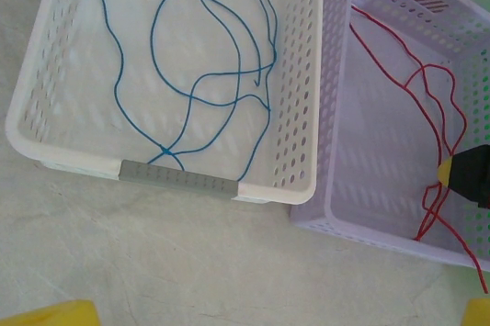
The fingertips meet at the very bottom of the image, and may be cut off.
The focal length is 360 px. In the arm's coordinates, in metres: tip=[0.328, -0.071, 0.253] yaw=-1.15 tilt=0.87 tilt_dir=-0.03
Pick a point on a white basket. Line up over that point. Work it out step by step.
White basket: at (43, 62)
Where the gripper would land: (145, 302)
Gap right in the image ≈ -0.090 m
Gap up in the image ≈ 0.153 m
Image right, in the arm's axes = (cos(yaw), sin(yaw)) = (cos(-1.15), sin(-1.15)) = (0.408, -0.913)
Image up, in the arm's axes = (-sin(yaw), cos(yaw)) = (0.913, 0.408)
Move = gap right · image right + gap up · image up = -0.090 · (0.408, -0.913) + 0.153 · (0.913, 0.408) = (0.103, 0.145) m
New position = tip + move = (0.328, -0.071) + (0.103, 0.145) = (0.431, 0.074) m
Distance to move = √(0.103² + 0.145²) = 0.178 m
Already lined up (within 0.02 m)? 0.178 ≥ 0.02, so no
